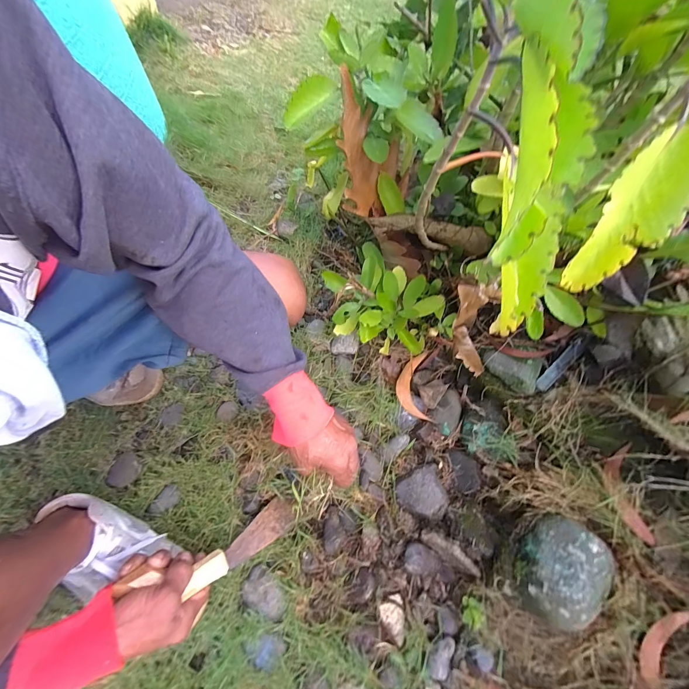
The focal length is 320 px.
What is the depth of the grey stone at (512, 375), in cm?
51.1
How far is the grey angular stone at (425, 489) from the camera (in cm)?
49.5
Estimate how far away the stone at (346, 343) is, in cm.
62.1
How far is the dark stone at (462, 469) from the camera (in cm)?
53.9
